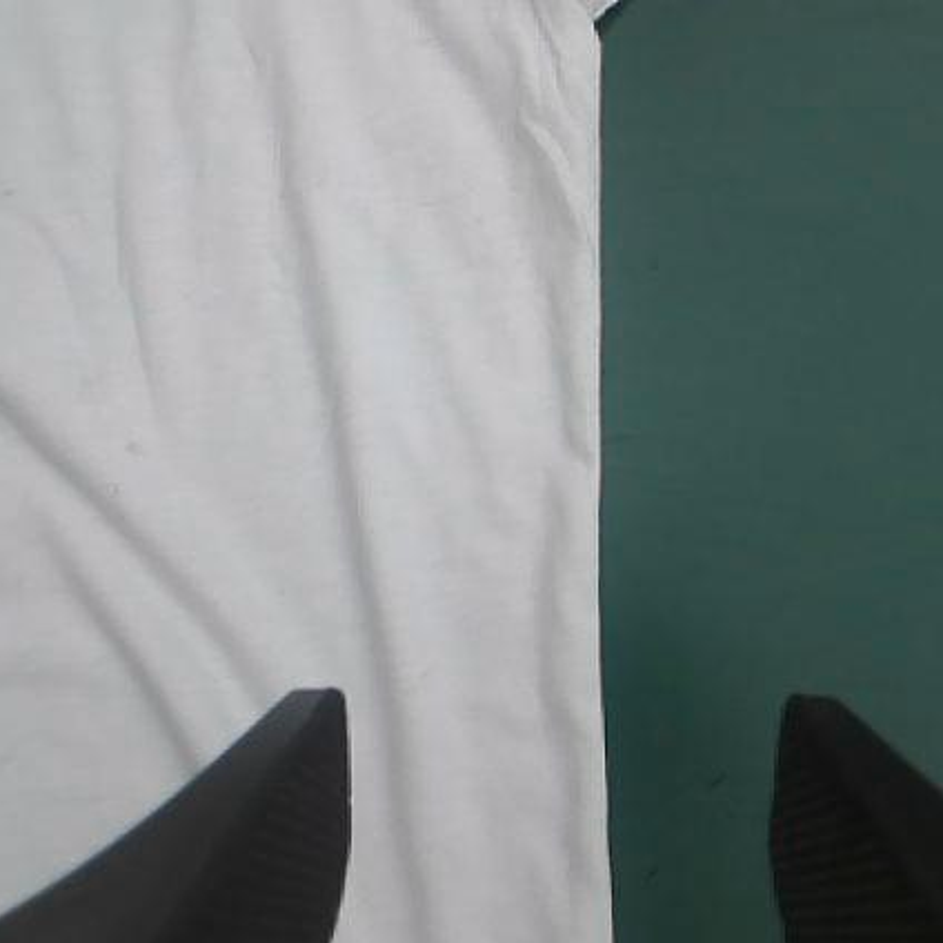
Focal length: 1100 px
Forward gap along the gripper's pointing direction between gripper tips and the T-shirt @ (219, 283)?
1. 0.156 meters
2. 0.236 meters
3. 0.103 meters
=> 2
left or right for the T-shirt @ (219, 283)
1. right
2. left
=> 2
